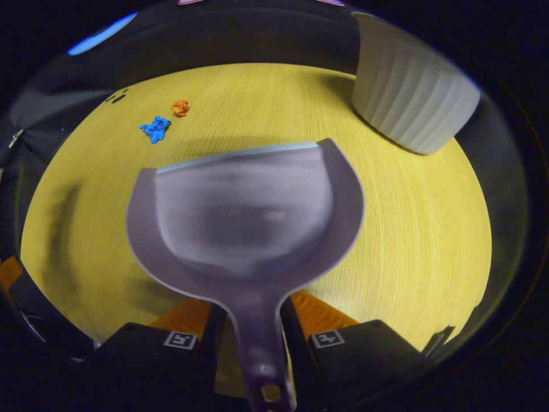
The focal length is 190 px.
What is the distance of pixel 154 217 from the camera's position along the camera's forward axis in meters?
0.146

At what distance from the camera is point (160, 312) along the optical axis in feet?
0.407

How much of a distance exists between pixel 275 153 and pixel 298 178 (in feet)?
0.126

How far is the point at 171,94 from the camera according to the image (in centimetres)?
27.3

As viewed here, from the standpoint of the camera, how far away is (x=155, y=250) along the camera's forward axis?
0.407 feet

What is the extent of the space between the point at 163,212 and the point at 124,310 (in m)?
0.143

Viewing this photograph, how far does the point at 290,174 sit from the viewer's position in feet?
0.572

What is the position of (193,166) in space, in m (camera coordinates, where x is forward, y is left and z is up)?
(0.173, 0.084, 0.047)

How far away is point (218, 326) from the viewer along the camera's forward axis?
0.082 m

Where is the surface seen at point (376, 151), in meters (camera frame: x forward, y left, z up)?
(0.209, -0.138, 0.082)

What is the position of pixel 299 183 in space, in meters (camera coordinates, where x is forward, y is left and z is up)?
(0.171, -0.024, 0.024)

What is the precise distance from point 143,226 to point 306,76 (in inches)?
17.24

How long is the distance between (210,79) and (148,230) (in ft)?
1.275

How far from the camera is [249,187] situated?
0.558ft

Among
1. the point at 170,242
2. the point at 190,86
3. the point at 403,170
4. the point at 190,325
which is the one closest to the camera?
the point at 190,325

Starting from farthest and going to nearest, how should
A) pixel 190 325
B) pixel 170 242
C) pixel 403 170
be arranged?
pixel 403 170 > pixel 170 242 > pixel 190 325

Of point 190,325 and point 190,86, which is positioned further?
point 190,86

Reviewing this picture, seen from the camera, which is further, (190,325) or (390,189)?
(390,189)

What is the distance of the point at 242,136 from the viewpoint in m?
0.209

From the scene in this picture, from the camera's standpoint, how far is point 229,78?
29.4cm

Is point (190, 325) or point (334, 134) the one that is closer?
point (190, 325)

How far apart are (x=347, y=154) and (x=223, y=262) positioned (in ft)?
0.627

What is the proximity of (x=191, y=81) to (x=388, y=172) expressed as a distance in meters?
0.446
